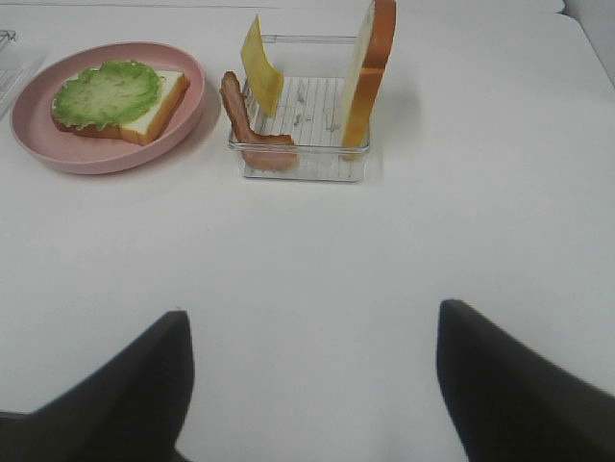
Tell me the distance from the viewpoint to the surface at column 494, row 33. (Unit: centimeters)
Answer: About 63.1 centimeters.
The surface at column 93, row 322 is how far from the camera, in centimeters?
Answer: I'd say 38.5 centimeters.
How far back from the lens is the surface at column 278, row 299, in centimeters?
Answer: I'd estimate 39.3 centimeters.
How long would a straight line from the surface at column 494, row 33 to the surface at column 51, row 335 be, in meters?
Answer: Around 0.607 meters.
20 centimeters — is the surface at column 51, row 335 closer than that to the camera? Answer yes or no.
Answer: no
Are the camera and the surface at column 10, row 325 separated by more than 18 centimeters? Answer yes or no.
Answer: yes
